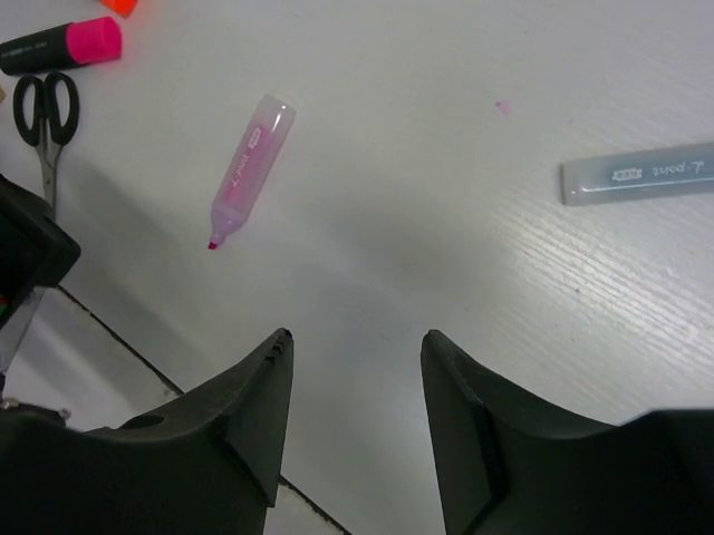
If a tool must reach the pink-and-black marker at x=70, y=45 from the side facing the lilac marker at x=273, y=117, is that right or left, from the camera's view? Return JSON.

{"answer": "right"}

When swapping the pink-and-black marker at x=70, y=45 and the lilac marker at x=273, y=117, which object travels toward the right of the frame: the pink-and-black marker at x=70, y=45 or the lilac marker at x=273, y=117? Return JSON.

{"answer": "the pink-and-black marker"}

